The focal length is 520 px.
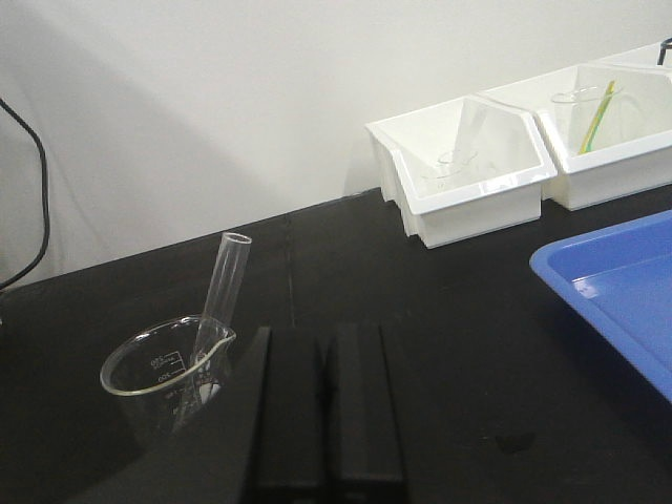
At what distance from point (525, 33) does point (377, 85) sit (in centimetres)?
22.7

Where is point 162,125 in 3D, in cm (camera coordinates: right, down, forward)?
(-23.9, -15.6, 76.1)

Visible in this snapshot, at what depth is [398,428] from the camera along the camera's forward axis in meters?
0.079

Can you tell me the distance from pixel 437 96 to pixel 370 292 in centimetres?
39.0

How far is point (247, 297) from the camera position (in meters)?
0.586

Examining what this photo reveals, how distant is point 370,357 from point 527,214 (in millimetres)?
521

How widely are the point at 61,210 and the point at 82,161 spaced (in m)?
0.087

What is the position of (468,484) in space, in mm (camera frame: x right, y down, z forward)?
(18, 33, 67)

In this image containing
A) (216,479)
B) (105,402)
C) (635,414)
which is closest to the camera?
(216,479)

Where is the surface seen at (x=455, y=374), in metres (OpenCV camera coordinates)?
(0.096, 0.105, 0.384)

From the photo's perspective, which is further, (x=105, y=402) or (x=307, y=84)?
(x=307, y=84)

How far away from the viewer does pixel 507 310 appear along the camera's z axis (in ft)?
1.439

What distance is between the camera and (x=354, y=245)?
25.24 inches

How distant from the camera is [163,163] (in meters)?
0.781

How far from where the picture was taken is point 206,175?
79.3 cm

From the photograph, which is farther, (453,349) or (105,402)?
(105,402)

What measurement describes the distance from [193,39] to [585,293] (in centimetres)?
58.7

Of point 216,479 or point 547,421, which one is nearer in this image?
point 216,479

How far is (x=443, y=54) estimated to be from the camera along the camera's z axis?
0.759 metres

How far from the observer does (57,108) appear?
740 millimetres

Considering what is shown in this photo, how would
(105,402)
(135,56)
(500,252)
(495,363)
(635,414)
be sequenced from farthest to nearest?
(135,56)
(500,252)
(105,402)
(495,363)
(635,414)

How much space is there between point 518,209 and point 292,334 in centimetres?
50.9

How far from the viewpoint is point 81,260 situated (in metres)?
0.823
